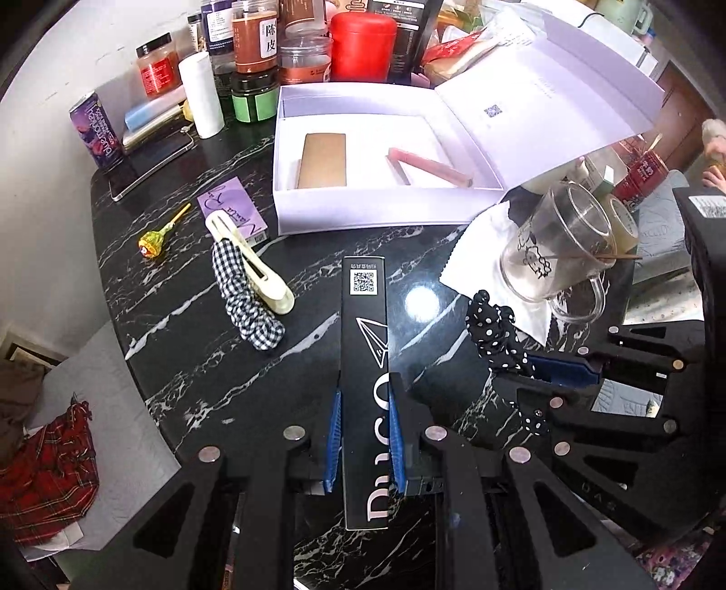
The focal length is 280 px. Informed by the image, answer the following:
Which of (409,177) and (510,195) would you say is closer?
(510,195)

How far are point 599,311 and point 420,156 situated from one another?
0.232 m

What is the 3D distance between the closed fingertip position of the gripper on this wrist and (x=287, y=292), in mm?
111

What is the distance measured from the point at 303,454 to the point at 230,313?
0.501ft

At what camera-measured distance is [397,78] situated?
0.392m

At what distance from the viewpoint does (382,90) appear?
30.3cm

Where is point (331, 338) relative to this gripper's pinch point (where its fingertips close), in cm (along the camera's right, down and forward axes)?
(-2.5, -0.9, 9.3)

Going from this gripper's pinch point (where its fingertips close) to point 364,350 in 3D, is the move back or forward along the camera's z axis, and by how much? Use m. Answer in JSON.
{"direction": "back", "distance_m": 0.025}

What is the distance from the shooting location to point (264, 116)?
0.309 m

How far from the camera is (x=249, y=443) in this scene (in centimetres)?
18.5

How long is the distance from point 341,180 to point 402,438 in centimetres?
22.1

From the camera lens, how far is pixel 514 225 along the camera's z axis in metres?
0.288

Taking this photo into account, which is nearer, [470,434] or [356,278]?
[356,278]

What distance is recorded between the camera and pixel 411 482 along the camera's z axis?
6.4cm

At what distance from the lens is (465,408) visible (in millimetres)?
214

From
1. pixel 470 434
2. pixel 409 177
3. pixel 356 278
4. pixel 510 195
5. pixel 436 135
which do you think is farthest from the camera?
pixel 436 135

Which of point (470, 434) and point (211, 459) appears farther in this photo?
point (470, 434)

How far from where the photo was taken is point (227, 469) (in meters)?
0.063

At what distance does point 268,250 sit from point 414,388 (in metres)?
0.179

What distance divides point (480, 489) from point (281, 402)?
0.176 meters

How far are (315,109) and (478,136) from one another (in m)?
0.225

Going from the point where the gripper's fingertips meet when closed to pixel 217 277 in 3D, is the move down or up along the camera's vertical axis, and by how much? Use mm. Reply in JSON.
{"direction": "up", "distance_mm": 58}

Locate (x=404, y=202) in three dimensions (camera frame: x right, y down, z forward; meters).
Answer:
(0.038, -0.094, 0.236)

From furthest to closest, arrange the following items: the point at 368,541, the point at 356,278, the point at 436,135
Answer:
the point at 436,135 > the point at 368,541 > the point at 356,278

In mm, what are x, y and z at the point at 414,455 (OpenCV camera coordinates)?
(15, 43, 71)

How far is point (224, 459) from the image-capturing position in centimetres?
6.4

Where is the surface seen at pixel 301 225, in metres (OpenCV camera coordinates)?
(-0.055, -0.075, 0.244)
